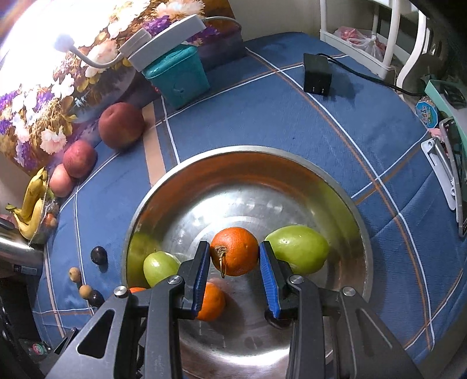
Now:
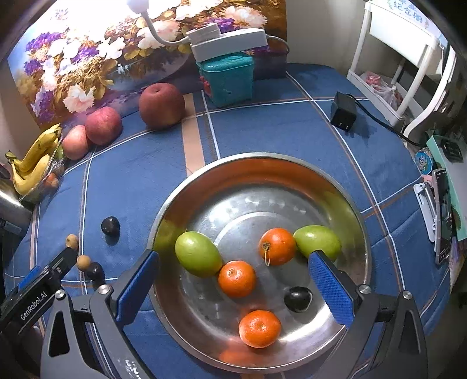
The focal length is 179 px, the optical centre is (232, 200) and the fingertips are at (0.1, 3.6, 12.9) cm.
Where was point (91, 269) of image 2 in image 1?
[91, 297]
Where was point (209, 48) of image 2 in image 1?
[144, 55]
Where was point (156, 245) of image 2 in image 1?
[130, 271]
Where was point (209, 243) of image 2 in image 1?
[171, 263]
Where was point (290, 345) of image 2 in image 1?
[276, 363]
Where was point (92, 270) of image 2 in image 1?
[92, 297]
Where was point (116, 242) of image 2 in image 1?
[107, 269]
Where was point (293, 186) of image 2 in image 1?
[263, 179]
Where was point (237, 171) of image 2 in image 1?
[194, 178]
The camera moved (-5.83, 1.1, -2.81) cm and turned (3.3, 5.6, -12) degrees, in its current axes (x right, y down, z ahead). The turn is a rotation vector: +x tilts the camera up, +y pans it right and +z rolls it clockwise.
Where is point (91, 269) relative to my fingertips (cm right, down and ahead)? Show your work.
In image 1: (91, 297)
Lens distortion: too large to triangulate
Estimated depth ≈ 16.7 cm
Right of the camera ≈ -18.5 cm
Down from the camera ≈ 9.1 cm
From the fingertips = (right, down, depth) − fingertips = (-18.5, 9.1, 16.7) − (0.1, 3.6, 12.9) = (-18.6, 5.5, 3.8) cm
If I closed now, would that point be between the fingertips? no
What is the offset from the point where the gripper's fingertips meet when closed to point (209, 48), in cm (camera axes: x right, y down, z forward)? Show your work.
In image 1: (144, 55)
Lens distortion: too large to triangulate
Estimated depth ≈ 19.0 cm
Right of the camera ≈ -3.4 cm
Down from the camera ≈ -22.2 cm
From the fingertips = (right, down, depth) − fingertips = (-3.4, -22.2, 19.0) − (0.1, 3.6, 12.9) = (-3.5, -25.8, 6.1) cm
If I closed now, would that point be between the fingertips? no
